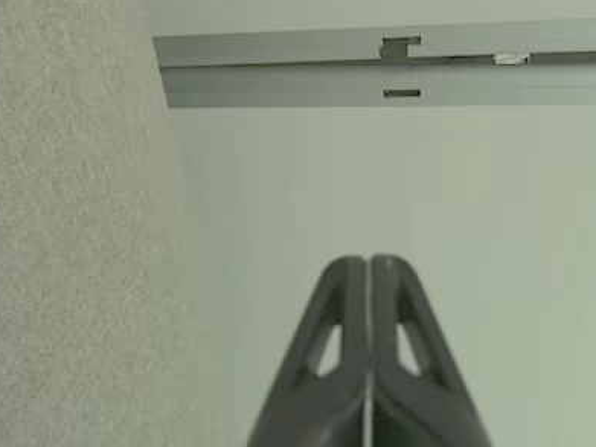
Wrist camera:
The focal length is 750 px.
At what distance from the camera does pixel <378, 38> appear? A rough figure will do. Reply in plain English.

Pixel <378, 38> has a depth from the camera of 68 centimeters.

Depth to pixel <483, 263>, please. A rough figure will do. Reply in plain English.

Along the camera's viewing axis, pixel <483, 263> is 80 centimeters out.

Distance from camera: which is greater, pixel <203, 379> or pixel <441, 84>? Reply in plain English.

Between pixel <441, 84> and pixel <203, 379>, the one that lies farther from the camera is pixel <441, 84>.

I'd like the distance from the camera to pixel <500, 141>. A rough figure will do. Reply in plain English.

Pixel <500, 141> lies at roughly 72 centimeters from the camera.

